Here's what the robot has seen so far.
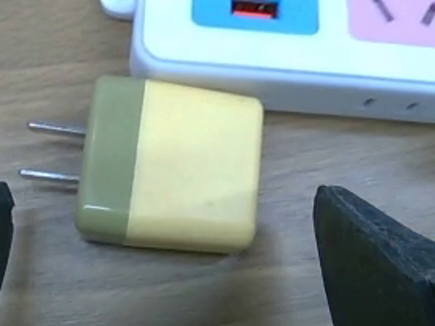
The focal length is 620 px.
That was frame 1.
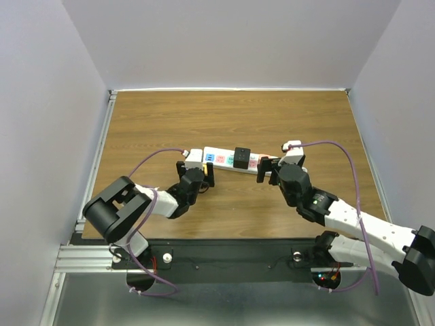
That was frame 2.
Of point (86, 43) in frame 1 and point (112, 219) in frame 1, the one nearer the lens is point (112, 219) in frame 1.
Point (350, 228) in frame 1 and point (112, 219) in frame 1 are 0.056 m apart.
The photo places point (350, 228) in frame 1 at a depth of 0.126 m.
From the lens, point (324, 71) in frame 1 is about 0.161 m away.
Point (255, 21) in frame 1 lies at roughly 0.160 m from the camera.
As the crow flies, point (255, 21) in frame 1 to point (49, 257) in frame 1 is 0.084 m.
